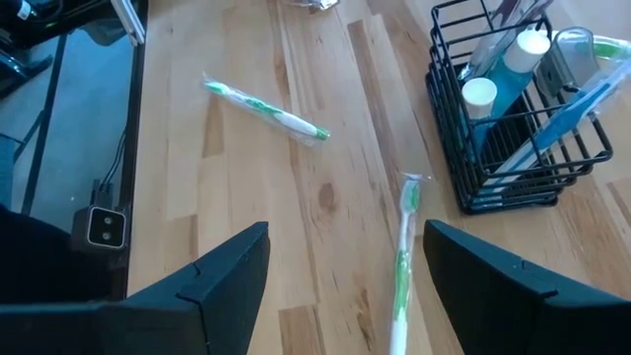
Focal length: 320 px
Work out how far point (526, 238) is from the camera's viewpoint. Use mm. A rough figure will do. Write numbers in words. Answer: two hundred seventy millimetres
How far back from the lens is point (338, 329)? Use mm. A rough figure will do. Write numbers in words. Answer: two hundred eighty-six millimetres
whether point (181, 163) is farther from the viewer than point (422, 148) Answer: yes
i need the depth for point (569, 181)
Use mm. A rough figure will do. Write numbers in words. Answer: two hundred thirty-eight millimetres
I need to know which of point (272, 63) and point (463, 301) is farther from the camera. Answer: point (272, 63)
